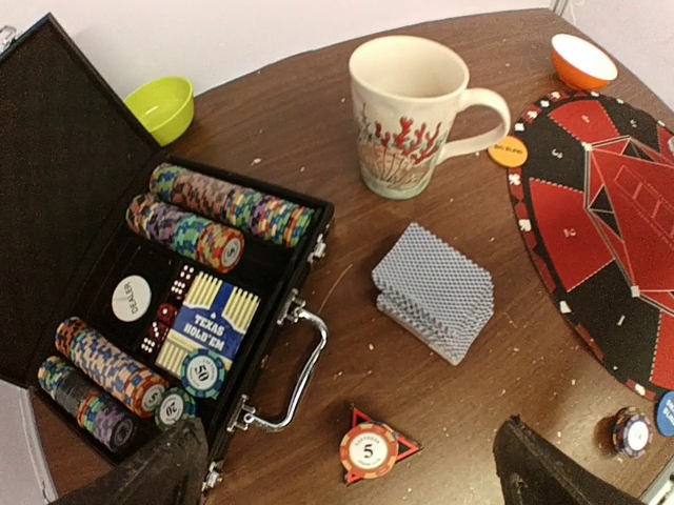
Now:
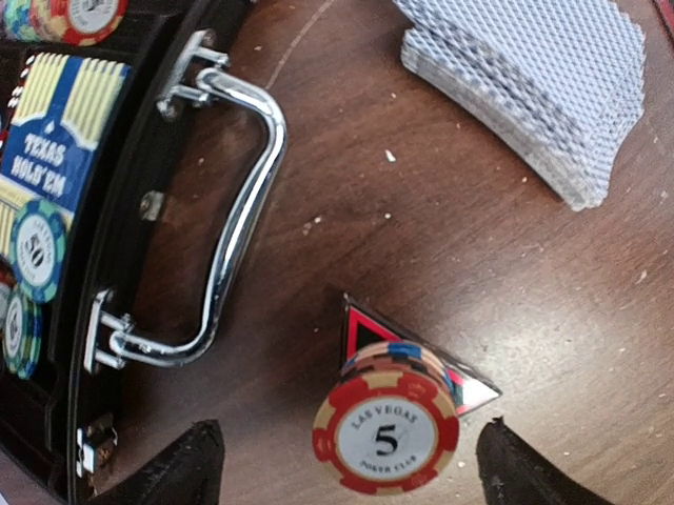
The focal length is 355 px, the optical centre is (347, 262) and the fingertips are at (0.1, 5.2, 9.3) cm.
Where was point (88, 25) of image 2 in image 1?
[227, 263]
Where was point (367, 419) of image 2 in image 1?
[360, 441]
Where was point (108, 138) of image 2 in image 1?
[258, 334]
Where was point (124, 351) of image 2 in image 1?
[250, 423]
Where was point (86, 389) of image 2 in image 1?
[225, 441]
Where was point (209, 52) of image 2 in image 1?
[298, 300]
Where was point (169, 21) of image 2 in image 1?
[283, 286]
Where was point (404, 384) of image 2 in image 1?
[374, 427]
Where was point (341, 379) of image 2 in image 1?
[351, 429]
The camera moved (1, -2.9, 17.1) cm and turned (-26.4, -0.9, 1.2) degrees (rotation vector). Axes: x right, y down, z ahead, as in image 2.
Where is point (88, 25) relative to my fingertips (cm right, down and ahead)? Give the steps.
Match in image 1: (227, 263)
Lens distortion: too large to triangulate
Depth by eye ≈ 10.2 cm
Right of the camera ≈ -11.3 cm
Down from the camera ≈ -10.4 cm
Offset = (right, down, depth) - fingertips = (-11.3, -10.4, 10.2) - (0.1, 5.2, 9.3) = (-11.4, -15.6, 0.9) cm
Would closing now pinch that exact spot? no
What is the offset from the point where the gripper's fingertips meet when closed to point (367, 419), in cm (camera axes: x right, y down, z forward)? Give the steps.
Match in image 1: (360, 441)
Lens distortion: too large to triangulate
Depth by eye ≈ 8.5 cm
Right of the camera ≈ 0.5 cm
Down from the camera ≈ 4.0 cm
Offset = (right, down, depth) - fingertips = (0.5, 4.0, 8.5) - (0.1, 5.2, 9.3) = (0.4, -1.2, -0.8) cm
Would closing now pinch that exact spot? maybe
